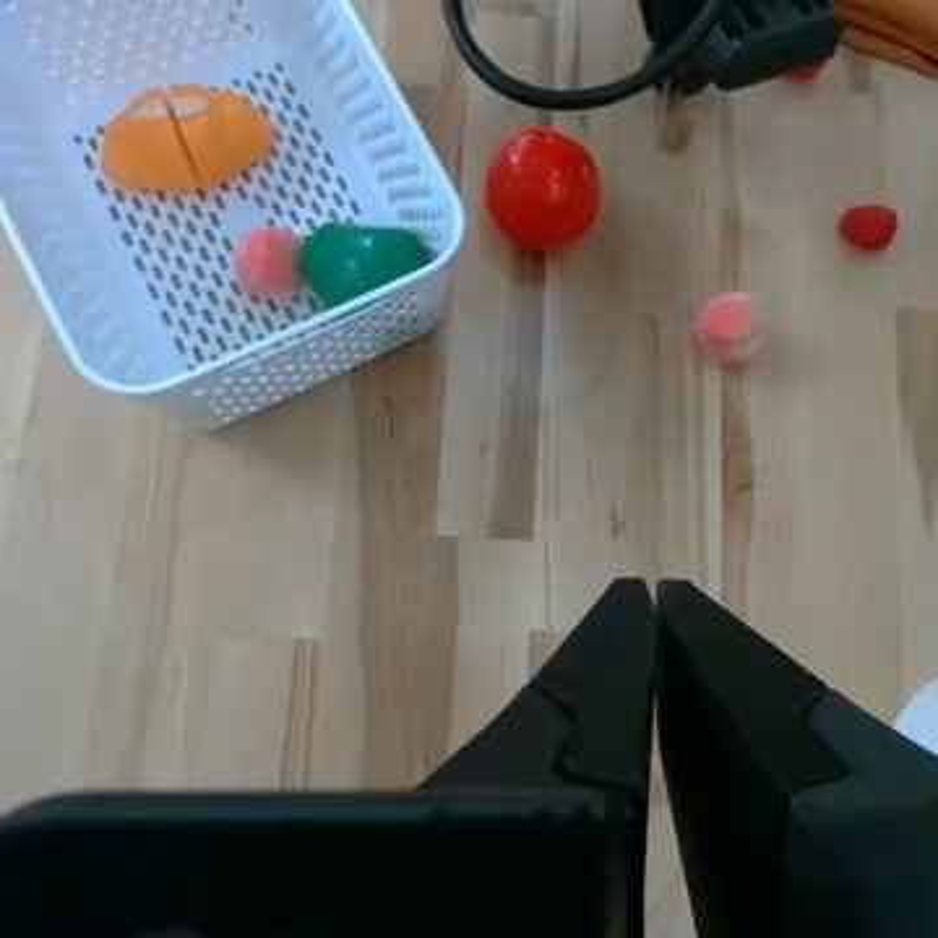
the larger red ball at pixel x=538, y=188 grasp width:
0.053 m
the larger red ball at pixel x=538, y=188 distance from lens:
0.383 m
